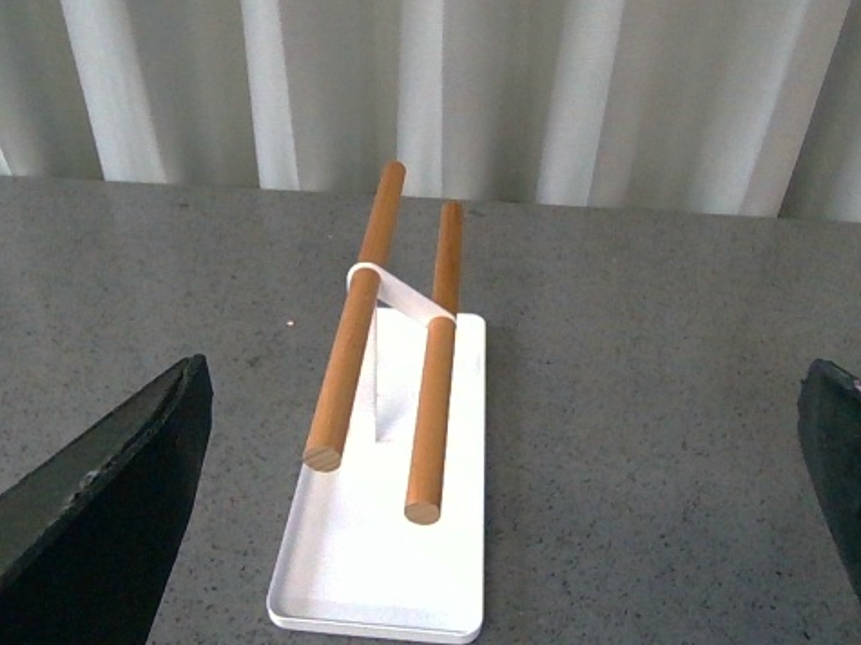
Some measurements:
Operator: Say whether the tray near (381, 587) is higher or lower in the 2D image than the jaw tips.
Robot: Lower
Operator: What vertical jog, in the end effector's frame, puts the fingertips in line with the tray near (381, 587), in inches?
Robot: Down 10.5 in
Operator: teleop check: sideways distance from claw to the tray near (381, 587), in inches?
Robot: Left 1.3 in
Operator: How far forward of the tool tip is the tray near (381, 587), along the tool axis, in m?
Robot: 0.148 m
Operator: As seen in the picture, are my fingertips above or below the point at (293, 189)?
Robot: Below
